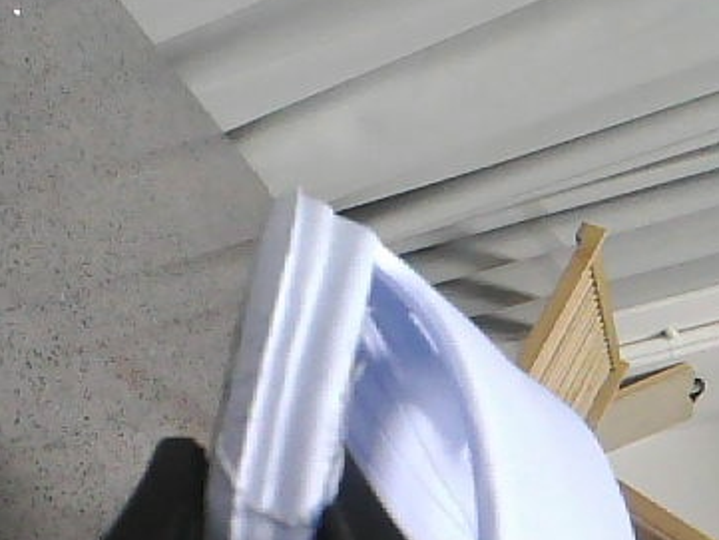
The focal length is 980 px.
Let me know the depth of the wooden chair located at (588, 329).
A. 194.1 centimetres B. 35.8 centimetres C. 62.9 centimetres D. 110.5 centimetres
D.
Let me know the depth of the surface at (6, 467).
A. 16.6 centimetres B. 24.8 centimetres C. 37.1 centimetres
C.
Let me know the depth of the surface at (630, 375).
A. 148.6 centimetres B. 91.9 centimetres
A.
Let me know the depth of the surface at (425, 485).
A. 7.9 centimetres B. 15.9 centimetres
B.
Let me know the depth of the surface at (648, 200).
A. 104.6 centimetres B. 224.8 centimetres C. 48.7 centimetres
A.
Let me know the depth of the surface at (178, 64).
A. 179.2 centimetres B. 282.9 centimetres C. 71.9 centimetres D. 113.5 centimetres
C.
